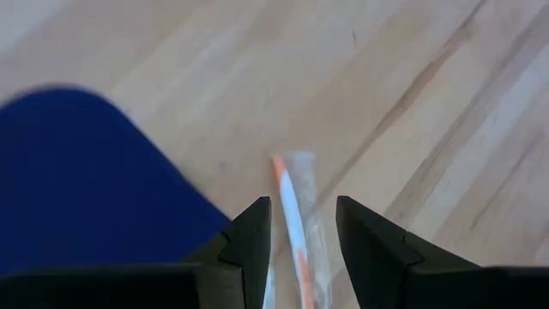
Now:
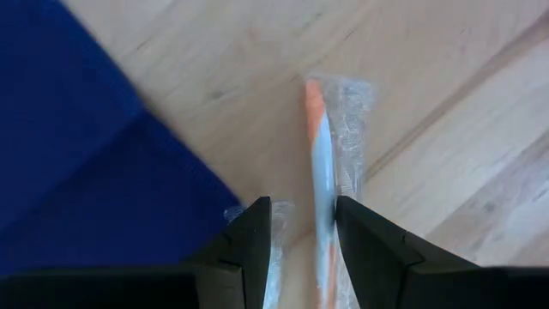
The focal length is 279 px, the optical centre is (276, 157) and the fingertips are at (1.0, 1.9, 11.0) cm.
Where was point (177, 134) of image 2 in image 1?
[199, 189]
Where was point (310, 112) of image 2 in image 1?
[277, 169]
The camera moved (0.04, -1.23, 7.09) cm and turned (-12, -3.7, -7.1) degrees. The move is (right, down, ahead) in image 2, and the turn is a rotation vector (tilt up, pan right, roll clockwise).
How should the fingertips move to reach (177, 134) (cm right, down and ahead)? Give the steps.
Match in image 1: (199, 189)
Lens distortion: small
Without the rotation = (199, 189) rotated by (12, 3.7, 7.1) degrees = (218, 122)
Parallax in x = 218 - 177 = 41 px
Pixels from centre = 218 - 276 = -58 px
Depth = (focal length * move right - pixels from centre * move ahead) / parallax = (279 * 0.04 - (-58) * 7.09) / 41 = (11.16 - (-411.22)) / 41 = 422.38 / 41 = 10.3 cm
Right of the camera = (x - centre x) * depth / focal length = (177 - 276) * 10.3 / 279 = -3.7 cm
Down from the camera = (y - centre y) * depth / focal length = (134 - 157) * 10.3 / 279 = -0.8 cm
Offset = (right, down, depth) - fingertips = (-3.7, -0.8, 10.3) - (1.0, 1.9, 11.0) = (-4.7, -2.7, -0.7) cm
Would the fingertips close on that exact spot? no
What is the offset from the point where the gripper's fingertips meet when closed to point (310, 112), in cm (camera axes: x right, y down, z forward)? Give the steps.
Match in image 1: (277, 169)
Lens distortion: small
Without the rotation = (277, 169) rotated by (12, 3.7, 7.1) degrees = (297, 111)
Parallax in x = 297 - 310 = -13 px
Pixels from centre = 297 - 276 = 21 px
Depth = (focal length * move right - pixels from centre * move ahead) / parallax = (279 * 0.04 - 21 * 7.09) / (-13) = (11.16 - 148.89) / (-13) = -137.73 / (-13) = 10.6 cm
Right of the camera = (x - centre x) * depth / focal length = (310 - 276) * 10.6 / 279 = 1.3 cm
Down from the camera = (y - centre y) * depth / focal length = (112 - 157) * 10.6 / 279 = -1.7 cm
Offset = (right, down, depth) - fingertips = (1.3, -1.7, 10.6) - (1.0, 1.9, 11.0) = (0.3, -3.6, -0.4) cm
Would the fingertips close on that exact spot? no
